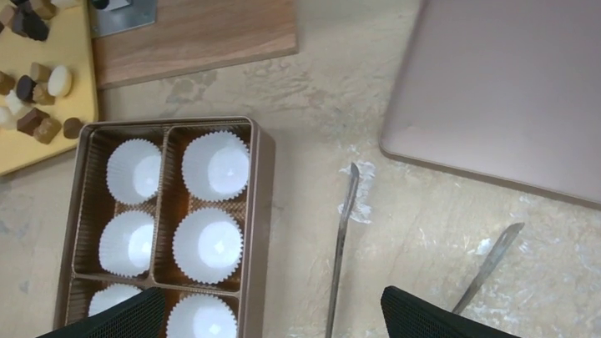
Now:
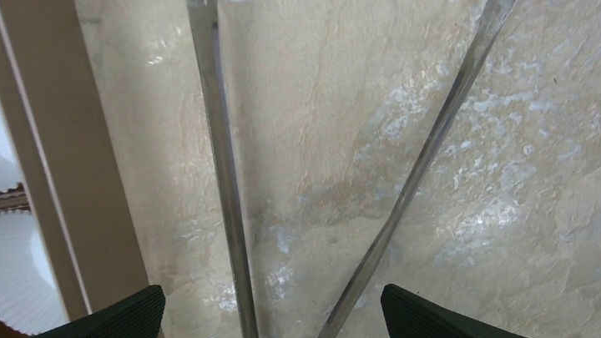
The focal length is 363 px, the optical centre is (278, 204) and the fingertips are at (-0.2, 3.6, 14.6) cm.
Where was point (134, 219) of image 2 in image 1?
[265, 317]
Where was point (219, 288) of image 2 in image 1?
out of view
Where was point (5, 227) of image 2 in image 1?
[193, 302]
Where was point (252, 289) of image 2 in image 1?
out of view
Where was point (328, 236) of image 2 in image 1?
out of view
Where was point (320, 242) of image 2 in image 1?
out of view
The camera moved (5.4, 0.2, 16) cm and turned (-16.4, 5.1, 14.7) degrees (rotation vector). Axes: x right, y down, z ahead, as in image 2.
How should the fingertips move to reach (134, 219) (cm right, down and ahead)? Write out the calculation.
Same point in image 1: (265, 317)
Lens distortion: small
Corrected for the turn = (265, 317) rotated by (16.4, -5.1, -14.7) degrees = (249, 215)
Parallax in x = 249 − 134 = 115 px
Pixels from centre = 249 − 278 = -29 px
Depth = (focal length × move right − pixels from centre × move ahead) ÷ parallax = (363 × 5.4 − (-29) × 16) ÷ 115 = (1960.2 − (-464)) ÷ 115 = 2424.2 ÷ 115 = 21.1 cm
Right of the camera = (x − centre x) × depth ÷ focal length = (134 − 278) × 21.1 ÷ 363 = -8.4 cm
Down from the camera = (y − centre y) × depth ÷ focal length = (219 − 204) × 21.1 ÷ 363 = 0.9 cm
Offset = (right, down, depth) − fingertips = (-8.4, 0.9, 21.1) − (-0.2, 3.6, 14.6) = (-8.2, -2.7, 6.5) cm
Between the fingers? no
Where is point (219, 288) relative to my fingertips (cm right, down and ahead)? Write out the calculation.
Same point in image 1: out of view, so can't triangulate
Depth by eye ≈ 20.9 cm
Right of the camera = (x − centre x) × depth ÷ focal length = (219 − 278) × 20.9 ÷ 363 = -3.4 cm
Down from the camera = (y − centre y) × depth ÷ focal length = (288 − 204) × 20.9 ÷ 363 = 4.8 cm
Offset = (right, down, depth) − fingertips = (-3.4, 4.8, 20.9) − (-0.2, 3.6, 14.6) = (-3.2, 1.2, 6.3) cm
Between the fingers? no
